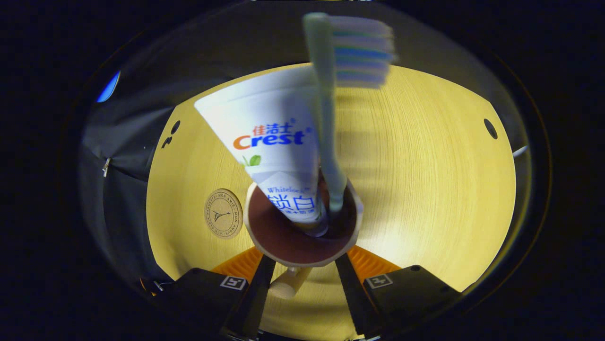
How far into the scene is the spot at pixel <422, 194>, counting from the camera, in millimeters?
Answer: Depth: 155 mm.
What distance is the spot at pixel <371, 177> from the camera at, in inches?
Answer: I'd estimate 7.1 in.
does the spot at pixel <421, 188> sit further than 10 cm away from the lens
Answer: Yes.
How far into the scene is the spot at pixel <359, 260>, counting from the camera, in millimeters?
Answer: Maybe 94 mm.
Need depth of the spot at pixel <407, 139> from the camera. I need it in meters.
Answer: Roughly 0.173 m.
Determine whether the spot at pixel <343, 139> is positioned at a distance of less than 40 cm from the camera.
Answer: Yes.
